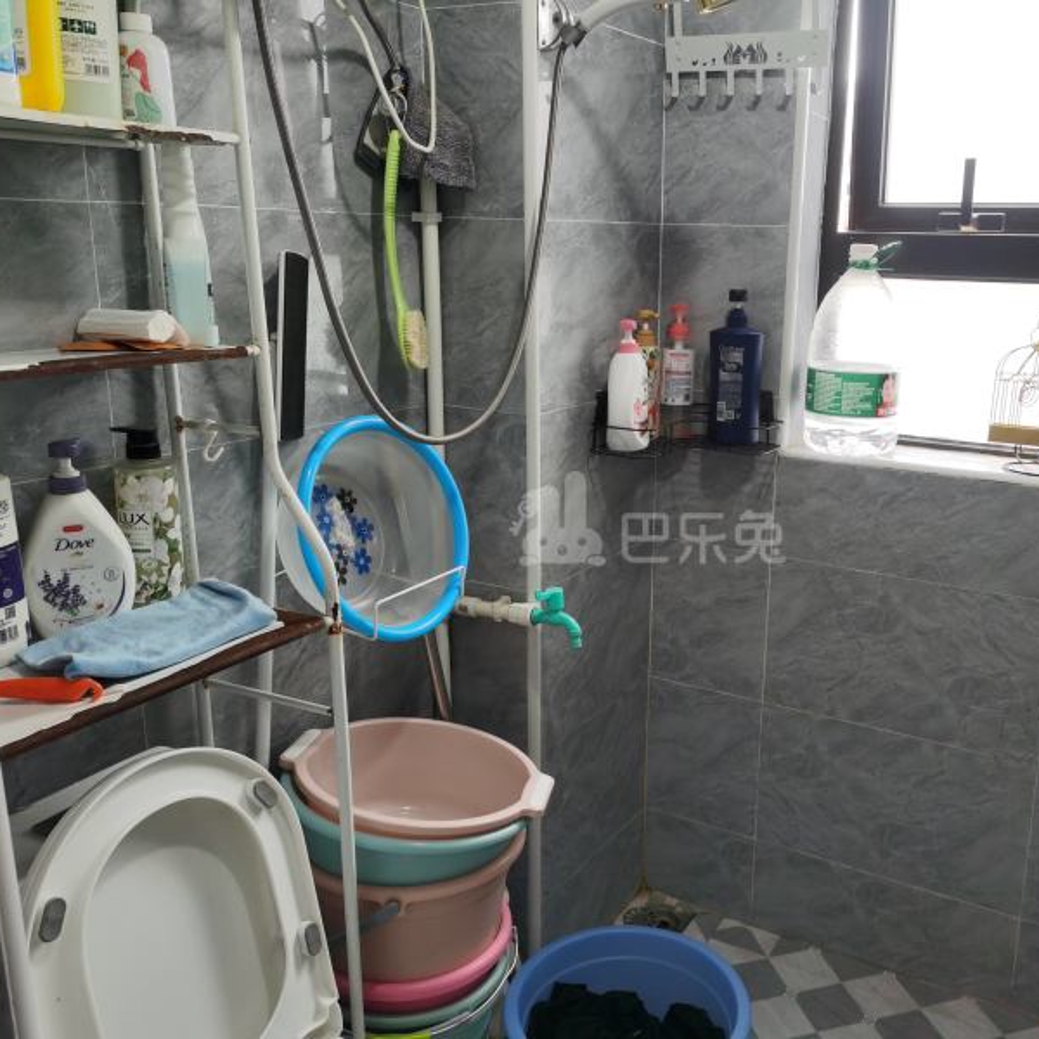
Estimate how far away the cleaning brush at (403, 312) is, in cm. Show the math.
Edge pixels: (387, 132), (417, 370)
Real size parallel to the image plane ≈ 35.2 cm
Size in the image = √((417 - 387)² + (370 - 132)²) = 240 px
Focal length ≈ 1080 px
Distance from the camera = focal length · real size / size in the image = 1080 · 35.2 / 240 = 158.4 cm
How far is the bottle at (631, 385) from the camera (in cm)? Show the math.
Edge pixels: (630, 318), (627, 452)
Real size parallel to the image plane ≈ 23.1 cm
Size in the image = √((630 - 627)² + (452 - 318)²) = 134 px
Distance from the camera = focal length · real size / size in the image = 1080 · 23.1 / 134 = 186.2 cm
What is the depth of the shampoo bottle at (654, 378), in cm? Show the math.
Edge pixels: (645, 309), (655, 436)
Real size parallel to the image plane ≈ 23.3 cm
Size in the image = √((655 - 645)² + (436 - 309)²) = 127 px
Distance from the camera = focal length · real size / size in the image = 1080 · 23.3 / 127 = 198.1 cm
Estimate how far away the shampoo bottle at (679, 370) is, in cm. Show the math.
Edge pixels: (679, 303), (677, 438)
Real size parallel to the image plane ≈ 24.6 cm
Size in the image = √((679 - 677)² + (438 - 303)²) = 135 px
Distance from the camera = focal length · real size / size in the image = 1080 · 24.6 / 135 = 196.8 cm
